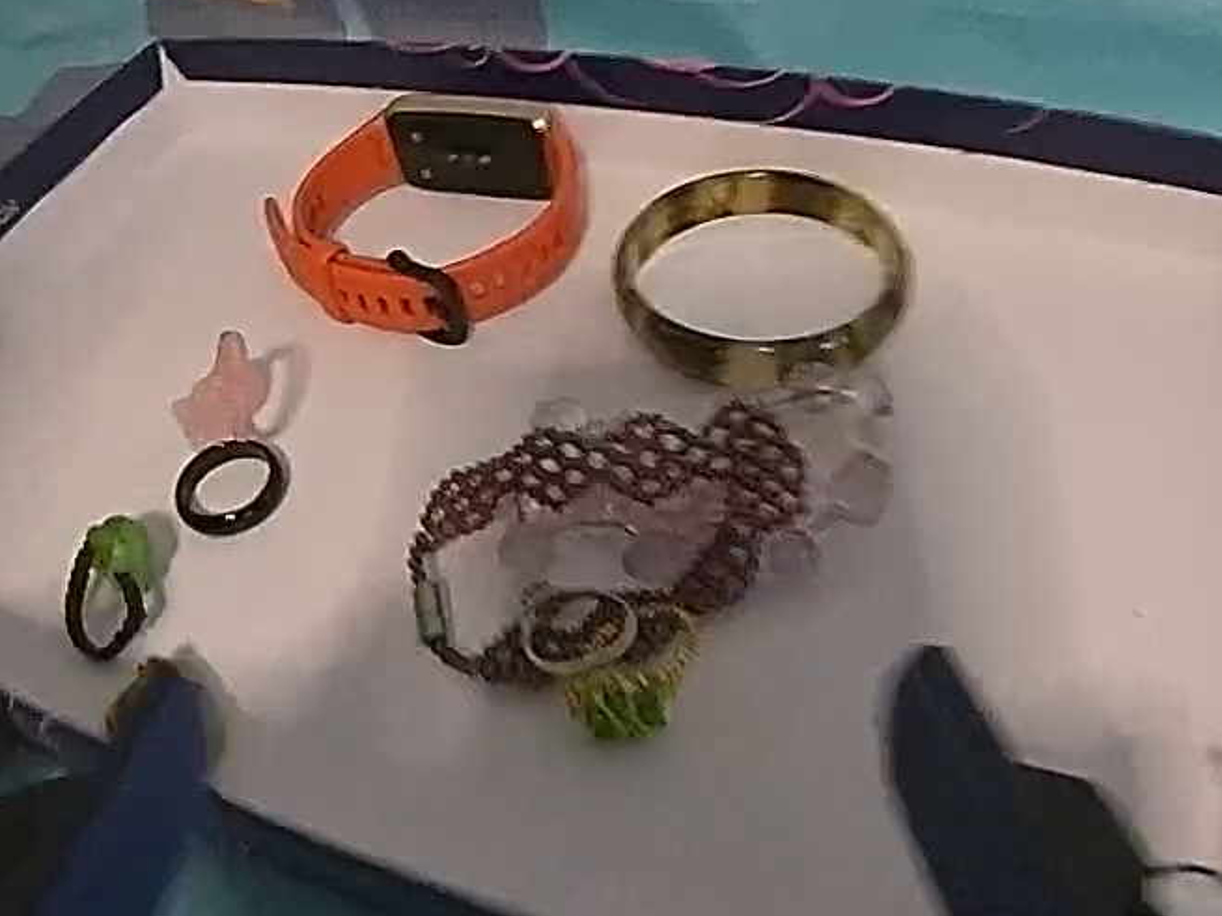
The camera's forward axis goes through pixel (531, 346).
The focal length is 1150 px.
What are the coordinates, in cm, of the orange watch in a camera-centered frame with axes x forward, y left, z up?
(26.7, 2.8, 5.8)

